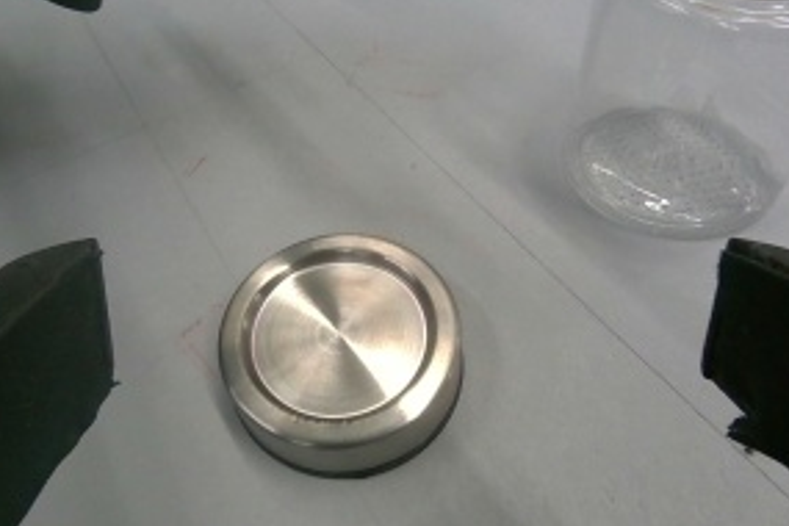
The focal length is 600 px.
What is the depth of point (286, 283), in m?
0.188
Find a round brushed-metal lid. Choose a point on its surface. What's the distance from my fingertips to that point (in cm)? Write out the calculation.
Where the fingertips would meet: pixel (398, 258), depth ≈ 11.2 cm
Round brushed-metal lid: pixel (341, 344), depth ≈ 17.3 cm
Ahead = object depth - fingertip depth = 17.3 - 11.2 = 6.1 cm
Right of the fingertips ≈ -1.1 cm
Down from the fingertips ≈ 2.8 cm
Total distance = sqrt(ahead^2 + right^2 + down^2) = sqrt(6.1^2 + (-1.1)^2 + 2.8^2) = 6.8 cm
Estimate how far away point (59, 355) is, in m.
0.073
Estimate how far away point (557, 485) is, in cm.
16.0
